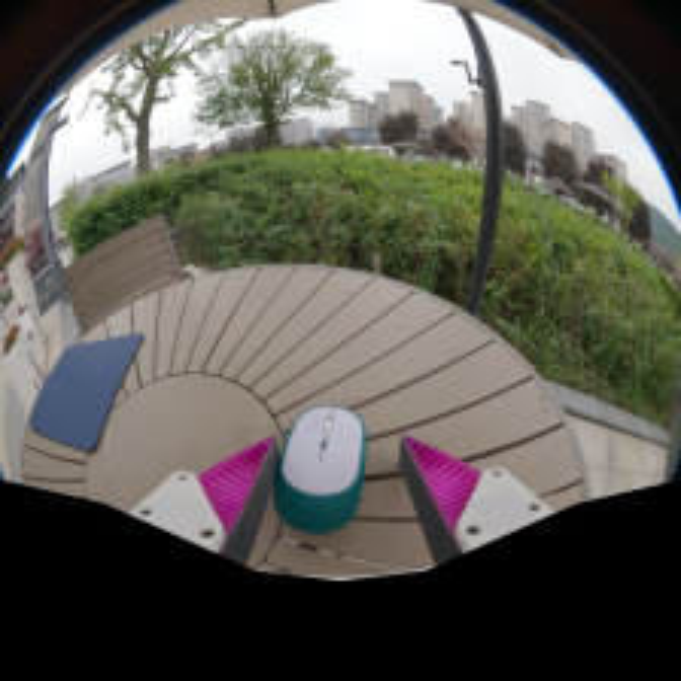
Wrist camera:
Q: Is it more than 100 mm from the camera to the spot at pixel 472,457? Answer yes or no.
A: Yes.
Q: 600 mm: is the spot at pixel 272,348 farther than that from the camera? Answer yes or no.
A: No.
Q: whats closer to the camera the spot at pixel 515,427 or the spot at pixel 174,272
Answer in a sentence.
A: I'd say the spot at pixel 515,427.
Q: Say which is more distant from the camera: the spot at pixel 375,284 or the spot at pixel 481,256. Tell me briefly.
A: Probably the spot at pixel 481,256.
